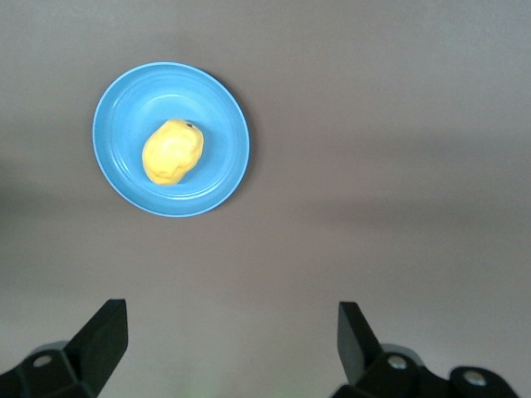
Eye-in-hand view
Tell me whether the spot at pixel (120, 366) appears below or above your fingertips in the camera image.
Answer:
below
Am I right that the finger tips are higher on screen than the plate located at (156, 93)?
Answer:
no
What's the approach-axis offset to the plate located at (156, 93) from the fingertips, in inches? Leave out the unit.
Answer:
12.1
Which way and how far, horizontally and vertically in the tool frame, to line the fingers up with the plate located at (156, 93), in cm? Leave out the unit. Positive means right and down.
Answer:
(-11.7, -13.3)
